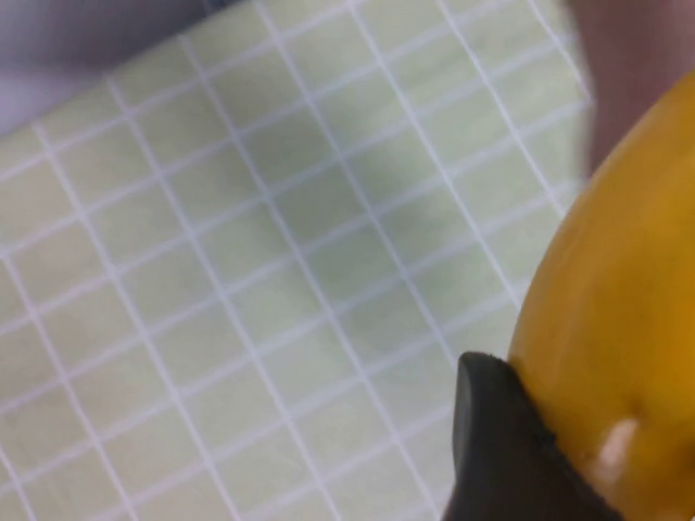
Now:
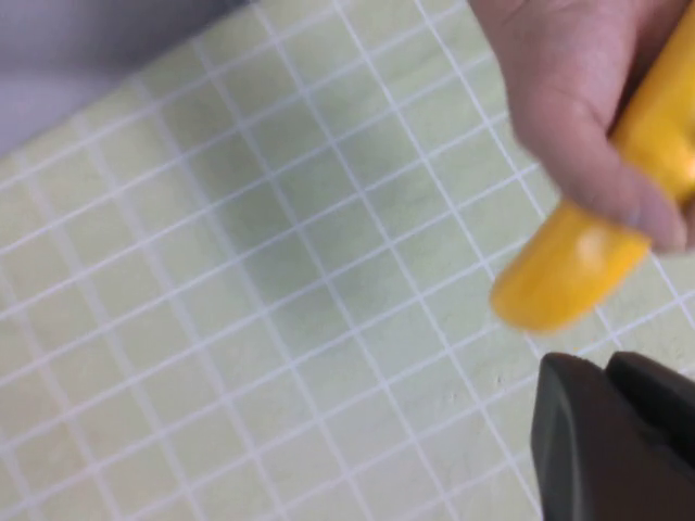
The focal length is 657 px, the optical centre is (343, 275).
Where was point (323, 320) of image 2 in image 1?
[329, 363]
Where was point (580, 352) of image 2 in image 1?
hidden
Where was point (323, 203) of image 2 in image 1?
[330, 227]
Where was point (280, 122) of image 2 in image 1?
[281, 132]
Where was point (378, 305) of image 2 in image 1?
[394, 345]
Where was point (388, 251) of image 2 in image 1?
[405, 282]
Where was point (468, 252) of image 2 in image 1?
[496, 285]
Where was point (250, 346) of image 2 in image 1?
[244, 393]
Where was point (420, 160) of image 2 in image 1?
[441, 177]
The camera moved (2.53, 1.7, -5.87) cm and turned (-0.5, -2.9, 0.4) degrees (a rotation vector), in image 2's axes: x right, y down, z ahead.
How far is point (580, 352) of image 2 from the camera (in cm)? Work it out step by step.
Same point in image 1: hidden, so can't triangulate
Estimated depth ≈ 42.1 cm
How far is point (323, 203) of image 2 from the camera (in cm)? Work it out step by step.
Same point in image 1: (330, 227)
Lens distortion: small
Without the rotation = (330, 227) rotated by (0.5, 2.9, -0.4) degrees = (363, 221)
Disparity in x = 363 - 323 = 40 px
Pixels from centre = 363 - 343 = 20 px
Depth = (focal length * move right - pixels from centre * move ahead) / disparity = (657 * 2.53 - 20 * (-5.87)) / 40 = (1662.21 - (-117.4)) / 40 = 1779.61 / 40 = 44.5 cm
